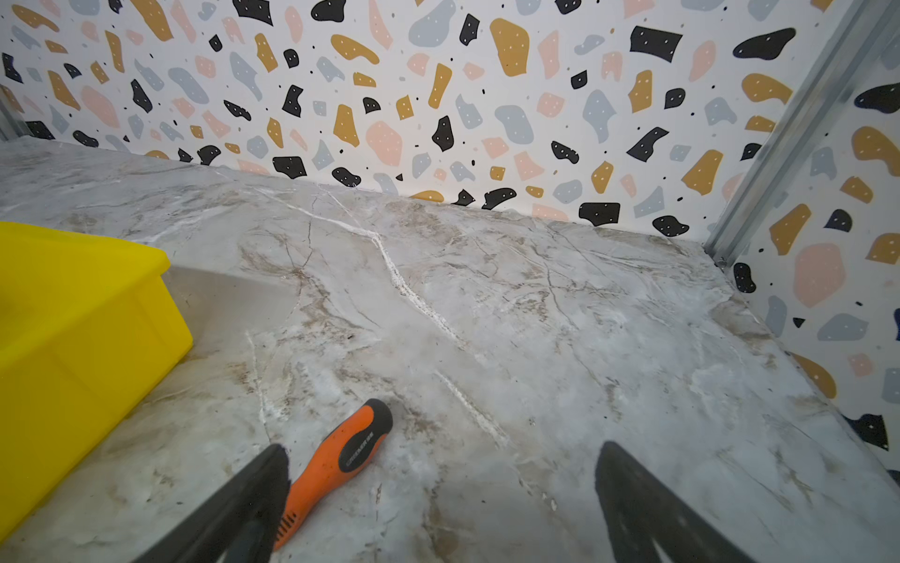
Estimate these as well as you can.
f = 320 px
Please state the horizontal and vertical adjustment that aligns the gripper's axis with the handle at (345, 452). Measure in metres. 0.054 to the left, 0.065 down
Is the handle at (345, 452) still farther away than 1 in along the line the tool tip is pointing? Yes.
